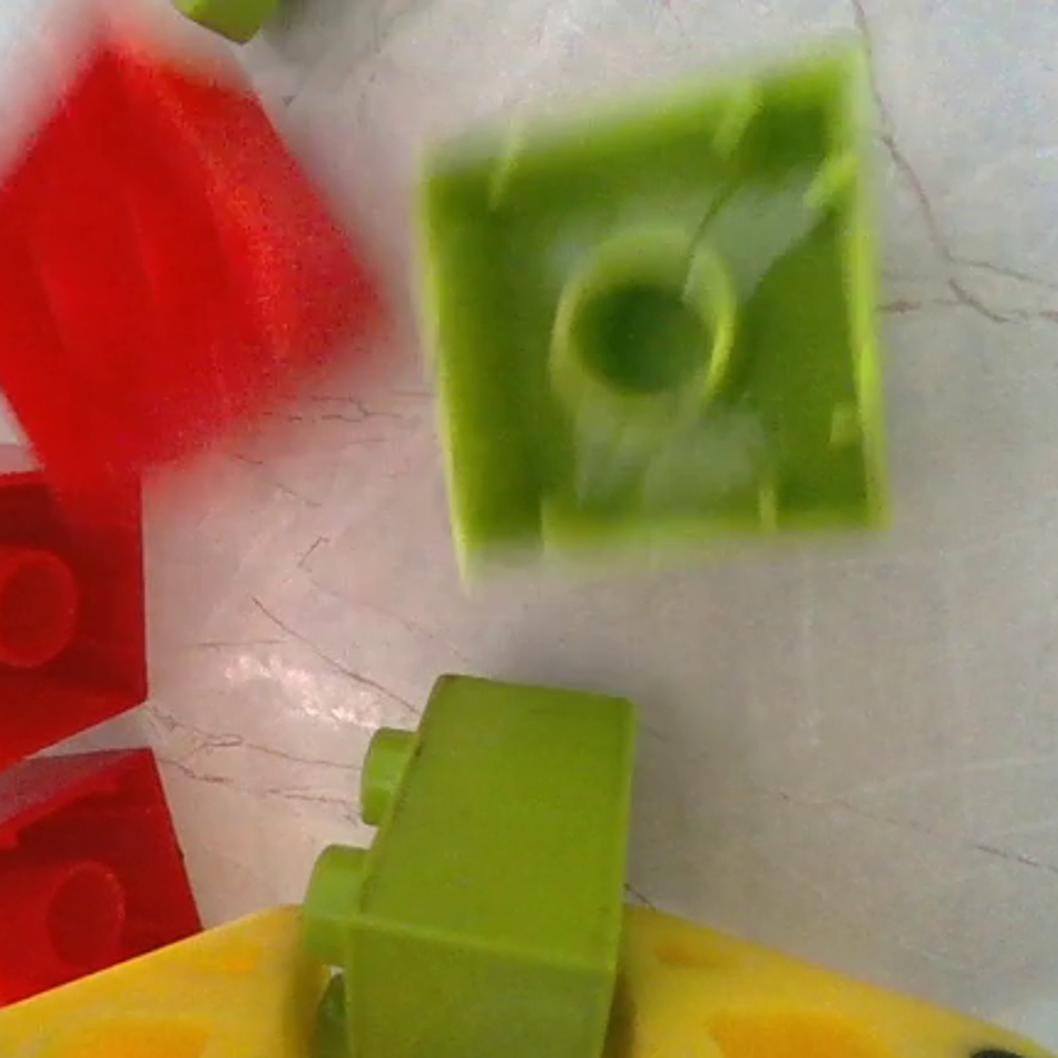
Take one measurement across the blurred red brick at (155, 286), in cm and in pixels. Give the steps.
Physical span ≈ 3.2 cm
Opposite edges: (48, 114), (240, 423)
Apparent span = sqrt((240 - 48)^2 + (423 - 114)^2) = 364 px
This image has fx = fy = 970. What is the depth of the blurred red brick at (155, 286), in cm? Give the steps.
Depth = focal length * physical span / apparent span = 970 * 3.2 / 364 = 8.5 cm
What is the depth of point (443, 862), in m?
0.076
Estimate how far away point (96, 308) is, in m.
0.088
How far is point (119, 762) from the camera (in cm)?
12.2
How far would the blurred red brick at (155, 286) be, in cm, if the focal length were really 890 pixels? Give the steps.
Depth = focal length * physical span / apparent span = 890 * 3.2 / 364 = 7.8 cm
